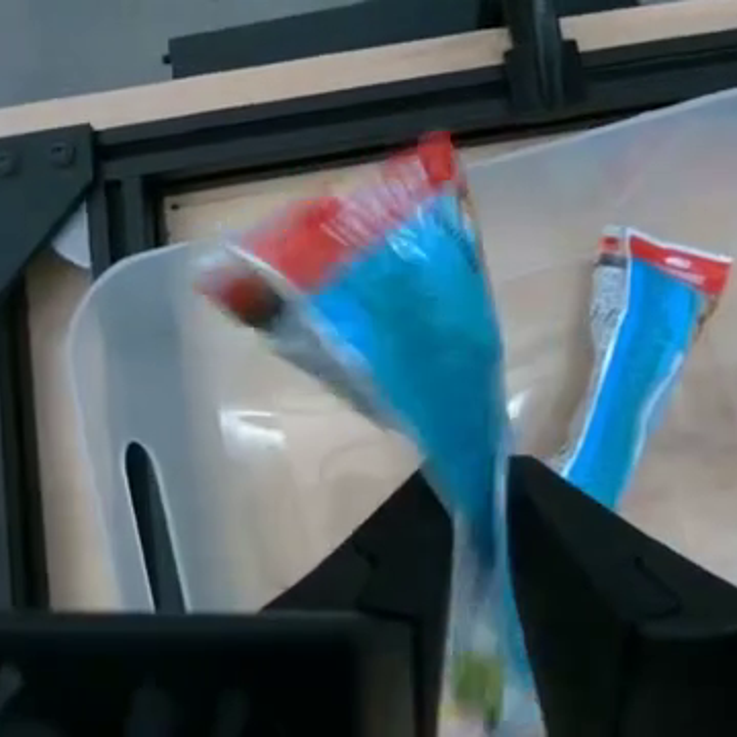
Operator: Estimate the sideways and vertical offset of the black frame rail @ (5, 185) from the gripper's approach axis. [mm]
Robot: 159 millimeters to the left, 39 millimeters up
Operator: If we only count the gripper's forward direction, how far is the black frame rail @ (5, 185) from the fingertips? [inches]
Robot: ~5.7 inches
